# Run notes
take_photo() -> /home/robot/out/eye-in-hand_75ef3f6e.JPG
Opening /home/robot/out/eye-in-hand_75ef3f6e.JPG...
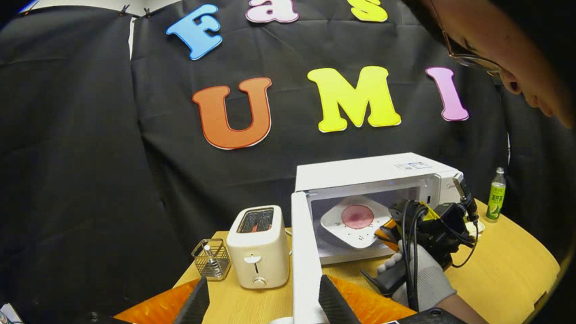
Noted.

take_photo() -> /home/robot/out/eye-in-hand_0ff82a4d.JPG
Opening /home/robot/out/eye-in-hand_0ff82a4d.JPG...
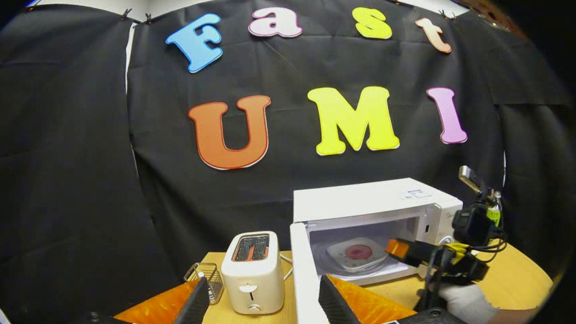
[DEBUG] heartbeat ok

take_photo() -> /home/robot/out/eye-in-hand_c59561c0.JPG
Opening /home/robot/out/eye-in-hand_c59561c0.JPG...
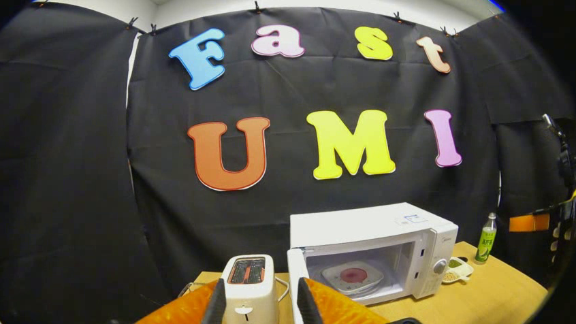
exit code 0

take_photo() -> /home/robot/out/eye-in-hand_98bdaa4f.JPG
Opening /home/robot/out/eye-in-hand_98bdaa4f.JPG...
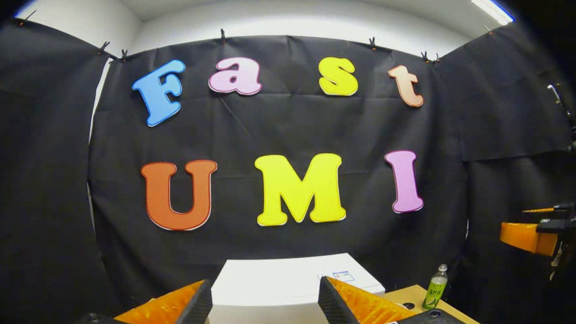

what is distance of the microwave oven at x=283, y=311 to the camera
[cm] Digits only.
34.1

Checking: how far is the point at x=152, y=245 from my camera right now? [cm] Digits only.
65.3

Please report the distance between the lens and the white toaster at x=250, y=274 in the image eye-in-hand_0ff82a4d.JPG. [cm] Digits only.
36.7

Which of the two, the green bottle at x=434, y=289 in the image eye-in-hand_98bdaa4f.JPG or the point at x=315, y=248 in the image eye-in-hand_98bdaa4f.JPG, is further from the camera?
point at x=315, y=248 in the image eye-in-hand_98bdaa4f.JPG

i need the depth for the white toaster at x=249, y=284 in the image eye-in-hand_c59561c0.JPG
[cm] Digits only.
37.6

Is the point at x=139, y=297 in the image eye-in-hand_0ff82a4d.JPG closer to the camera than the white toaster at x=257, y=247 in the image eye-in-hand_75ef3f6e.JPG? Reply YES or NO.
NO

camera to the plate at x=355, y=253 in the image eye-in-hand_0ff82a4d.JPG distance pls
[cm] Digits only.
55.4

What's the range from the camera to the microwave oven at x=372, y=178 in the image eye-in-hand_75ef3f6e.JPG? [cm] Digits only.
44.7

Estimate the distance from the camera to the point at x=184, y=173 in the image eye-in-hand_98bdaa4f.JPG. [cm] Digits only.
74.4

